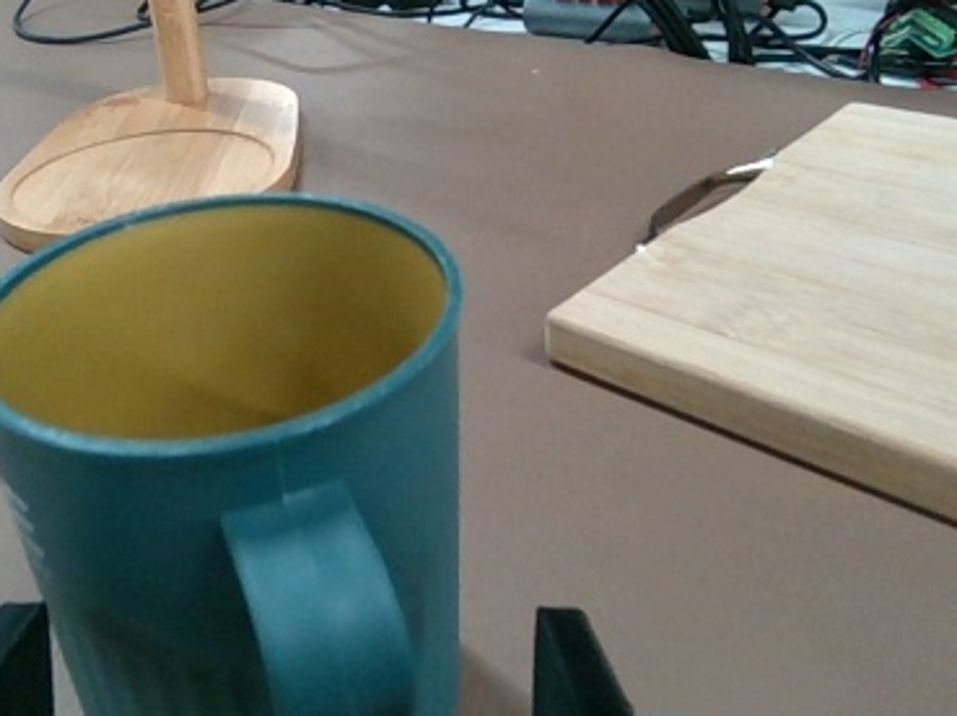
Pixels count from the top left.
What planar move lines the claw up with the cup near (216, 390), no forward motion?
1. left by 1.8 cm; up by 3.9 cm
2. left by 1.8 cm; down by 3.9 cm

1

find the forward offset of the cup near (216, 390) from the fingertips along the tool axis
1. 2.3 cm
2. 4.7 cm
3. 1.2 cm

2

